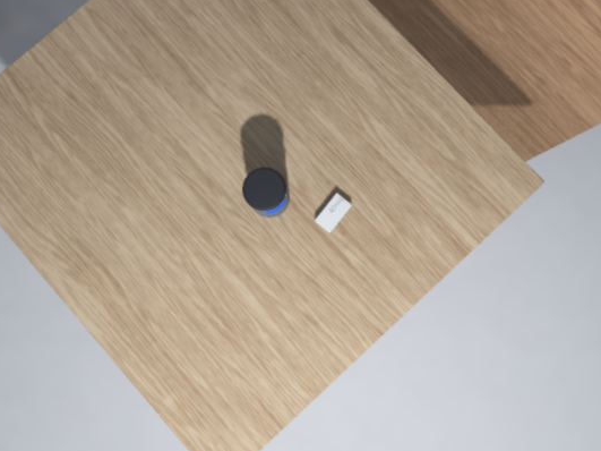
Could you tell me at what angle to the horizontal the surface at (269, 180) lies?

roughly 0°

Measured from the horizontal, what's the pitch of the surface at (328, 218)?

roughly 0°

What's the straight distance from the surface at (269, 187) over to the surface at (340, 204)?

roughly 15.0 cm

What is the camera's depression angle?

roughly 86°

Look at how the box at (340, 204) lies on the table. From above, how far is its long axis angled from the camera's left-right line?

roughly 51°

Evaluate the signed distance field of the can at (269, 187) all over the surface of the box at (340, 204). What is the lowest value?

roughly 5.2 cm

